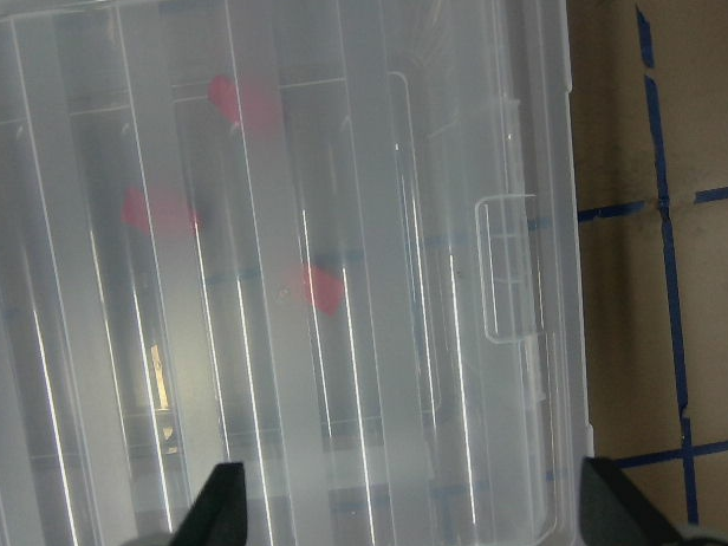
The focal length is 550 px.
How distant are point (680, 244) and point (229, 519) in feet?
1.601

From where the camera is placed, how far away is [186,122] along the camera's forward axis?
0.364 metres

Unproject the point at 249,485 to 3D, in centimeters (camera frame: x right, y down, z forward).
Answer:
(-8.2, 15.3, 39.6)

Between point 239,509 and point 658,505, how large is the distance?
0.519 meters

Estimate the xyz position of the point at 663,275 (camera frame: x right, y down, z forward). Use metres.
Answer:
(0.274, 0.003, 0.493)

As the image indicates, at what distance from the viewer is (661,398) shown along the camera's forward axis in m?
0.507

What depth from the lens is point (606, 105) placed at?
1.564 ft

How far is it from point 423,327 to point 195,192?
179mm

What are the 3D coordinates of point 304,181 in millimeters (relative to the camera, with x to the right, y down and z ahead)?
(-40, -62, 369)

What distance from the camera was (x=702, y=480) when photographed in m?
0.515

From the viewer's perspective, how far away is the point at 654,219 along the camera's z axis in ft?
1.600

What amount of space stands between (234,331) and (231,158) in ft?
0.383

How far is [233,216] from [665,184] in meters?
0.379

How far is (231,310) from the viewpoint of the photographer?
1.229 ft

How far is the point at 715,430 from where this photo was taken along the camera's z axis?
510 mm

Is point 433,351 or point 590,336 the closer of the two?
point 433,351

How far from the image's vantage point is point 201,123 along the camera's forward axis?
364 millimetres

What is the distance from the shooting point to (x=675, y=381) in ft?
1.656

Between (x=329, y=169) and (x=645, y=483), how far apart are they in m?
0.426

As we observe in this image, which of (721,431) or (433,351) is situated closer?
(433,351)

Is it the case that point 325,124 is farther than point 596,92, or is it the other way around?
point 596,92
